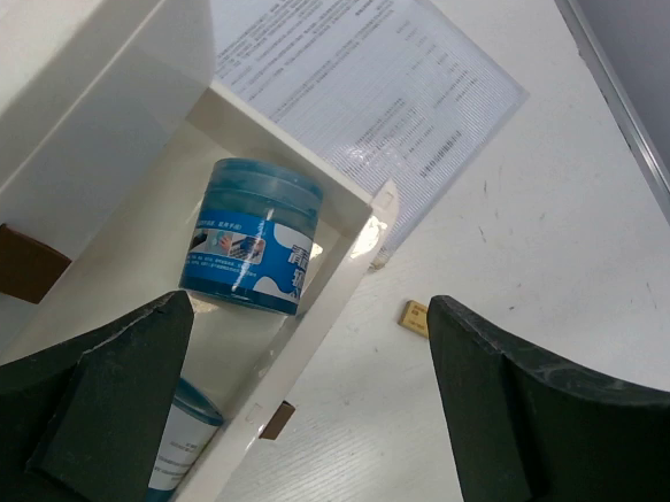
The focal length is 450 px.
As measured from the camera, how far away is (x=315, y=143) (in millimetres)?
387

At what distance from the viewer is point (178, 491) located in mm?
196

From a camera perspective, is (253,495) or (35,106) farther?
(253,495)

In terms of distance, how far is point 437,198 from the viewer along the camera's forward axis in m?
0.398

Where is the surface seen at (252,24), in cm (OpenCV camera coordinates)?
(-7.4, -20.1, 39.8)

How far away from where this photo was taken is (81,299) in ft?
0.834

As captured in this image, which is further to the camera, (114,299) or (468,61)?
(468,61)

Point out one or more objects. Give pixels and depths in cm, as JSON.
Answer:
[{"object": "round blue jar", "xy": [252, 241], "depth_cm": 21.9}]

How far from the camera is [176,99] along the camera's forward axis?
0.653 ft

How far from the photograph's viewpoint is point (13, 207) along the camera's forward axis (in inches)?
5.46

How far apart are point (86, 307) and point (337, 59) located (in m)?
0.295

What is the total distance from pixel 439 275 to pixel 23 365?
339 millimetres

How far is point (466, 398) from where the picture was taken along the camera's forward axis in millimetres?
112

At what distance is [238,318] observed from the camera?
27.5cm

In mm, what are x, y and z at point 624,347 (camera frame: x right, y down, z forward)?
(260, 87, 407)

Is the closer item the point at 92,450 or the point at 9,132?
the point at 92,450

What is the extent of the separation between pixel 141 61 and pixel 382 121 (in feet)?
0.897

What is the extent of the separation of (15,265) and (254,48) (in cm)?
30.9
